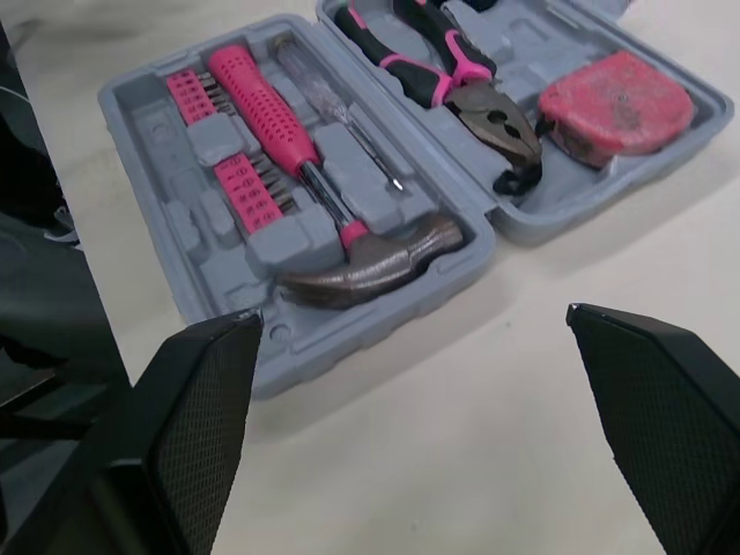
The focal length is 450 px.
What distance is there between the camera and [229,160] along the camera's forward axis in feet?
0.696

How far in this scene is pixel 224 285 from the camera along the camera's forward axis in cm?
18.5

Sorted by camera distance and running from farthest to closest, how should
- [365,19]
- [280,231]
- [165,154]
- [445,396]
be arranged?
[365,19]
[165,154]
[280,231]
[445,396]

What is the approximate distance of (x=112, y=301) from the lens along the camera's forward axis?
196 mm

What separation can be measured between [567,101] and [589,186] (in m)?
0.044

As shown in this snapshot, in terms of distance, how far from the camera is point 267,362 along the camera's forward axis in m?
0.160

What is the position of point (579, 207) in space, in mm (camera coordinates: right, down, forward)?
(84, -29, 184)

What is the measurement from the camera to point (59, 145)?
0.250 metres

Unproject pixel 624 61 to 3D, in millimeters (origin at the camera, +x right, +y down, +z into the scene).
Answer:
(125, -107, 223)

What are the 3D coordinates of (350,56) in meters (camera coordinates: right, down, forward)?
(-0.013, -0.123, 0.249)

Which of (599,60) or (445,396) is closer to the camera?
(445,396)

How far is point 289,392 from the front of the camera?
6.73 inches

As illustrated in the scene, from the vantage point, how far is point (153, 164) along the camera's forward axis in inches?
8.74

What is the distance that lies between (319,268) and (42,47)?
0.276 m

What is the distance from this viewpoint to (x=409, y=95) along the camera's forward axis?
0.765 ft

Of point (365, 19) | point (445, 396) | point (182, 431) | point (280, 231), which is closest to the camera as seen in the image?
point (182, 431)

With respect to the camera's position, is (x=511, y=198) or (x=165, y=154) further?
(x=165, y=154)

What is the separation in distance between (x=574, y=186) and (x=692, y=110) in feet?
0.197

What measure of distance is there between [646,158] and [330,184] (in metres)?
0.140

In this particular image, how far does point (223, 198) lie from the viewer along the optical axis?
0.209 meters

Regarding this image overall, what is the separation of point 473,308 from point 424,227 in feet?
0.128

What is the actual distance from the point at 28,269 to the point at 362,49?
27.6 centimetres

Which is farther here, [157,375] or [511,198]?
[511,198]
